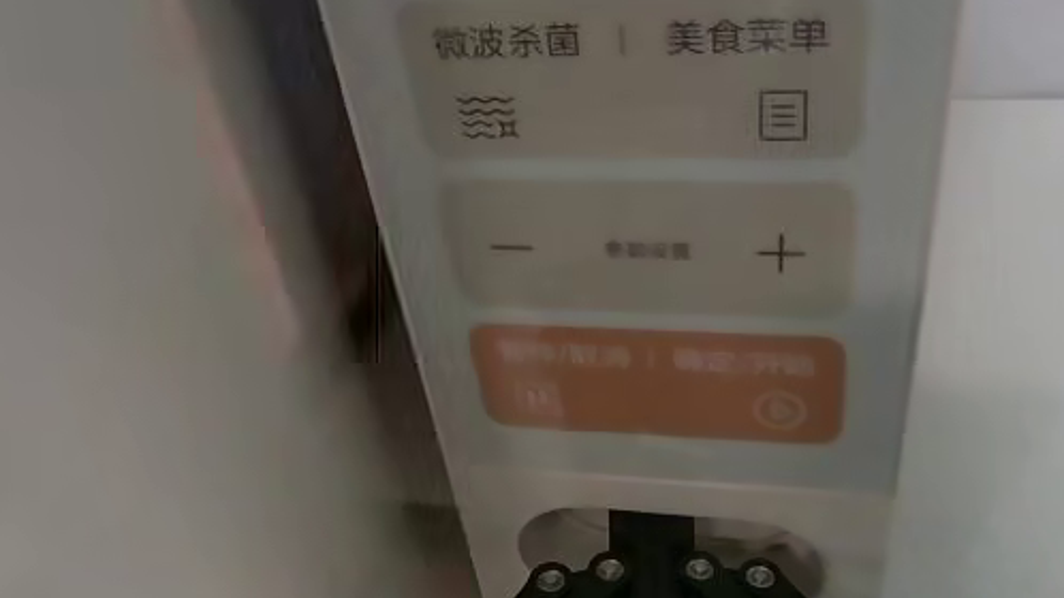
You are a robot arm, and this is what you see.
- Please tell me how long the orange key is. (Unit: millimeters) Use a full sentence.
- Along its longest axis, the orange key measures 59 mm.
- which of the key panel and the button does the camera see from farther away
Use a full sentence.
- Out of the key panel and the button, the one further from the camera is the button.
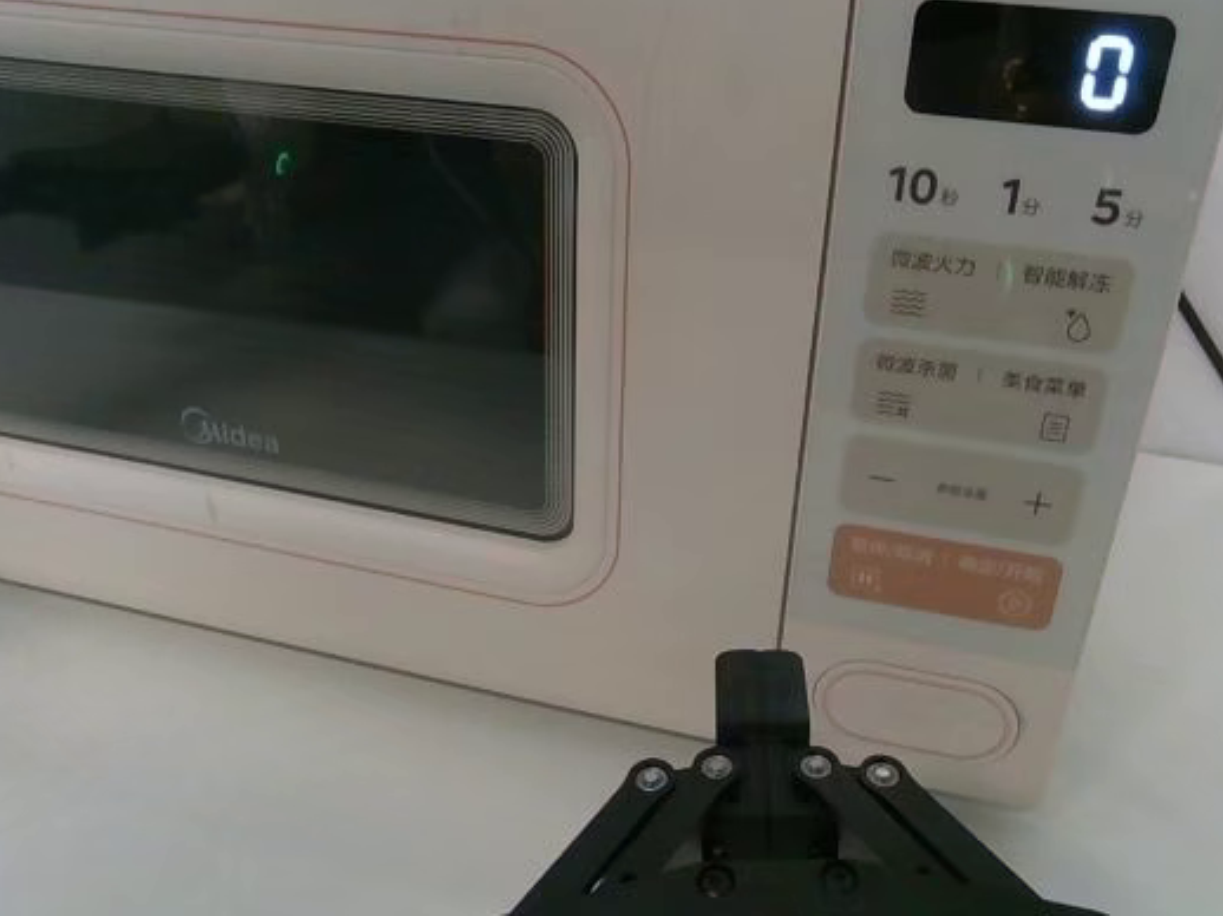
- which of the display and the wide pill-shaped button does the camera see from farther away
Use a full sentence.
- Out of the display and the wide pill-shaped button, the one further from the camera is the wide pill-shaped button.
